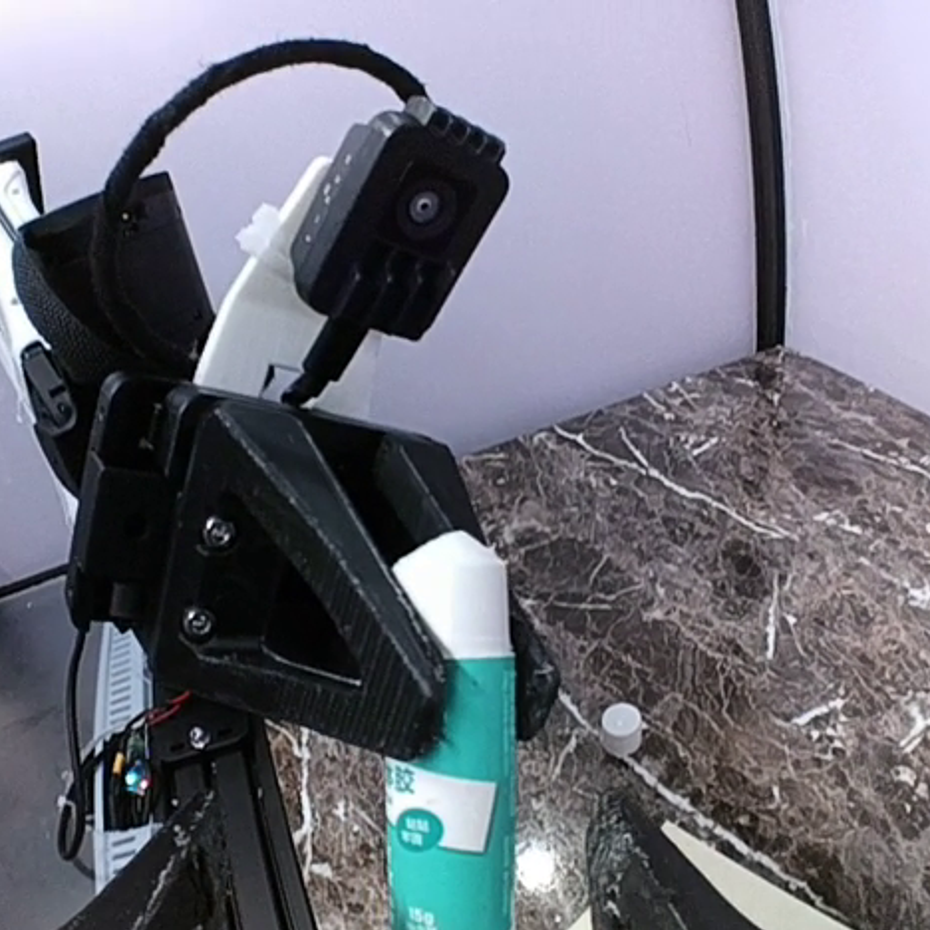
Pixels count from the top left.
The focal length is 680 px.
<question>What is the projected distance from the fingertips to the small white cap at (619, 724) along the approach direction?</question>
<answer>20.2 cm from the fingertips.</answer>
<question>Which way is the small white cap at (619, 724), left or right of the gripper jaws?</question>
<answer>Going by the photo, right.</answer>
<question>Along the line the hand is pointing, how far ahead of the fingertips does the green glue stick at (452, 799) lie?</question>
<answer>Around 0.5 cm to go.</answer>
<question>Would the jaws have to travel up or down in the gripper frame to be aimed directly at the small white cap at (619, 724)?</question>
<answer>Move down.</answer>
